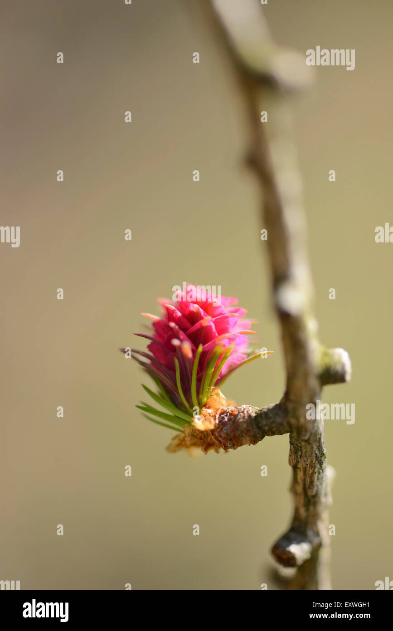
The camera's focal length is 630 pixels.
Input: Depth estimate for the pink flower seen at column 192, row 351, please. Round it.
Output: 3 in.
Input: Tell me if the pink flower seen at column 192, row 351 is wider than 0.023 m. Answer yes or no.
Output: No.
